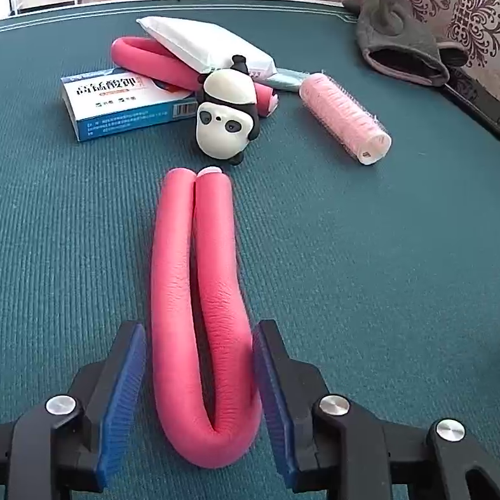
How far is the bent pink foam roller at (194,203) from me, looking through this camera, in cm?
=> 16.4
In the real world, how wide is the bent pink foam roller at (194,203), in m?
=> 0.032
